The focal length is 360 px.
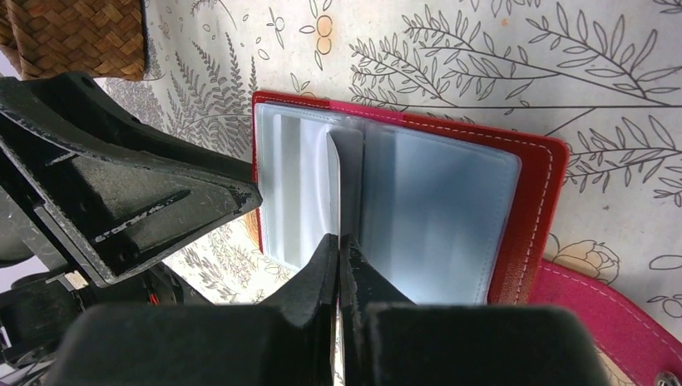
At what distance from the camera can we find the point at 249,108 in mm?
216

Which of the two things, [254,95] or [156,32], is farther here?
[156,32]

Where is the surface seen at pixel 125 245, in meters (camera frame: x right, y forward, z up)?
(-0.110, 0.182, -0.027)

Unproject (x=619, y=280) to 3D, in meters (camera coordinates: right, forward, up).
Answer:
(0.085, 0.108, -0.027)

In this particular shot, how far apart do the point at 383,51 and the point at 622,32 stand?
7.7 cm

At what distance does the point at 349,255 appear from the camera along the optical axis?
0.114m

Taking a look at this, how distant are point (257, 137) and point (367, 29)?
0.292 feet

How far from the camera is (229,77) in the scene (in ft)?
0.728

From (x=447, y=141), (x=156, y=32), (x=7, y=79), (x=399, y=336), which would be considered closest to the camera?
(x=399, y=336)

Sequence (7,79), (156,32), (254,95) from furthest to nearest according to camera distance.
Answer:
(156,32) > (254,95) > (7,79)

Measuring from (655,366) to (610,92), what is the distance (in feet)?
0.261

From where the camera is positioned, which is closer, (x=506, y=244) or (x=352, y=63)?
(x=506, y=244)

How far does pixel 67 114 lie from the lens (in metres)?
0.187

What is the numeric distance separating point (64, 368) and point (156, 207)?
16.2 cm

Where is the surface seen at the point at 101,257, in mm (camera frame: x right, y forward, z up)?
(-115, 171, -31)

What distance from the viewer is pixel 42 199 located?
0.161m

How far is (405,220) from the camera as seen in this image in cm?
14.8

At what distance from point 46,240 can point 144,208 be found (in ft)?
0.145

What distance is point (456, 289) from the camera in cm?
14.0

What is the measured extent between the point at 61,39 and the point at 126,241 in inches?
6.62

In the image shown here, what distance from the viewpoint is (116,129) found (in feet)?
0.641

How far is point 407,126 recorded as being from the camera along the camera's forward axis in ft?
0.464

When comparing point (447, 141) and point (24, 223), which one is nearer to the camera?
point (447, 141)
